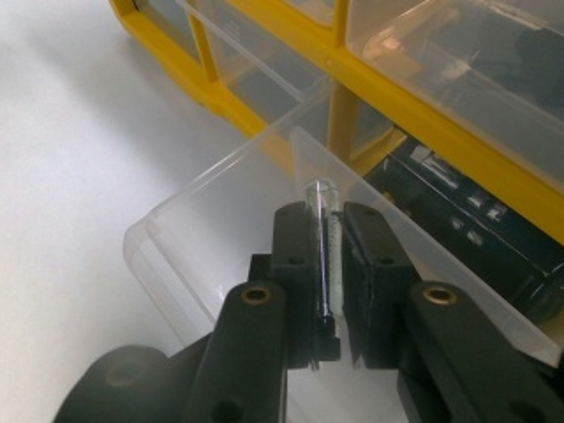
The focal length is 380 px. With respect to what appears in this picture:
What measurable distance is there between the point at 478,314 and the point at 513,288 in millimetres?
149

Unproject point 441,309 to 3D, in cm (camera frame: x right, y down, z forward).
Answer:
(2.8, 1.7, 6.6)

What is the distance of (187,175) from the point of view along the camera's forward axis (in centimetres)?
26.5

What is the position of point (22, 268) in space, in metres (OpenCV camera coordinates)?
(-0.161, 0.035, 0.238)

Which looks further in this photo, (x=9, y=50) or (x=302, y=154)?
(x=9, y=50)

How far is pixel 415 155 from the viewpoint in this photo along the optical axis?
22.8 cm

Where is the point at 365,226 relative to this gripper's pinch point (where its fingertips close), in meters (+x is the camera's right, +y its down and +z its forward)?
(0.008, -0.005, -0.024)

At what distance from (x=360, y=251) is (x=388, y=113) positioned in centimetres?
7.1

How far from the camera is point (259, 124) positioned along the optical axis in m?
0.25

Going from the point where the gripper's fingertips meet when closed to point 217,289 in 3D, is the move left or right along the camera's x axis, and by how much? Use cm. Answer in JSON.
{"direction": "left", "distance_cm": 4.8}

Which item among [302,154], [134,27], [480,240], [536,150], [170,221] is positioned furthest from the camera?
[134,27]

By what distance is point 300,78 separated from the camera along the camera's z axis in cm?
16.9

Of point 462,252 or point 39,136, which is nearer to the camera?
point 462,252

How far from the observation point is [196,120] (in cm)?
28.9

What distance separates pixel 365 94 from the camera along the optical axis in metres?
0.14

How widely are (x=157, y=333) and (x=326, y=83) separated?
159 mm

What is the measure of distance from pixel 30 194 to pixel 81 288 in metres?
0.09

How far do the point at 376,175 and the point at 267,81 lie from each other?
0.08 meters

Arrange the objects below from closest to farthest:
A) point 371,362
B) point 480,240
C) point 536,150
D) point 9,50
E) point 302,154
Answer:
1. point 371,362
2. point 536,150
3. point 302,154
4. point 480,240
5. point 9,50

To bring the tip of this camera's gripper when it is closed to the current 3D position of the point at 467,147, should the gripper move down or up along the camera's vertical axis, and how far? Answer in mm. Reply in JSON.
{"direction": "up", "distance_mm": 28}

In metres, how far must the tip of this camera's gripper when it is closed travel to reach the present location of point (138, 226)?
0.06

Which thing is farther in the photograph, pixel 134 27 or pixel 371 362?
pixel 134 27

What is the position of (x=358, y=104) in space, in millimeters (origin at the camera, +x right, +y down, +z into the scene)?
(35, -48, 173)

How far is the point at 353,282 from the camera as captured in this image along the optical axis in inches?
3.36

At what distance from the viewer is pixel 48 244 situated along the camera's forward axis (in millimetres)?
246

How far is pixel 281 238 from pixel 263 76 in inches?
5.79

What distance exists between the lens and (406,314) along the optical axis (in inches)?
2.78
